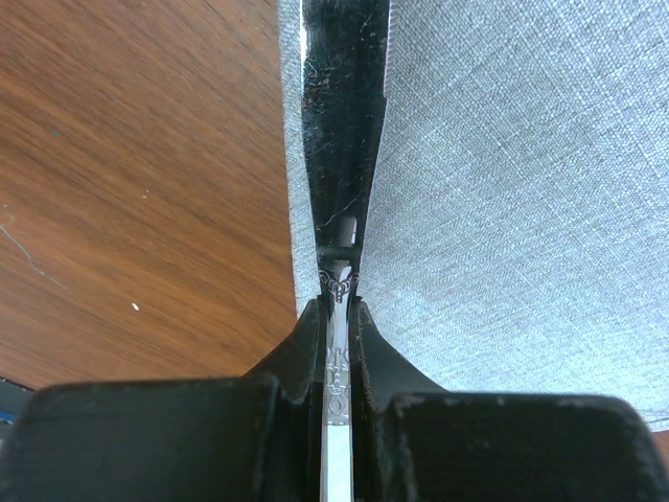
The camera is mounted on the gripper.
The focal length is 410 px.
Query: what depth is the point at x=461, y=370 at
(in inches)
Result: 8.7 in from the camera.
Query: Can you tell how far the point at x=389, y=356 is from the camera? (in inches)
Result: 3.6 in from the camera.
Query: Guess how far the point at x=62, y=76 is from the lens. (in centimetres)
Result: 13.2 cm.
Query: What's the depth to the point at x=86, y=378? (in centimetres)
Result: Roughly 27.7 cm from the viewpoint.
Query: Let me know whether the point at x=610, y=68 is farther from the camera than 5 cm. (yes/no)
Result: Yes
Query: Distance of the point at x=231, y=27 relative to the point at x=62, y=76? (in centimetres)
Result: About 6.1 cm apart.
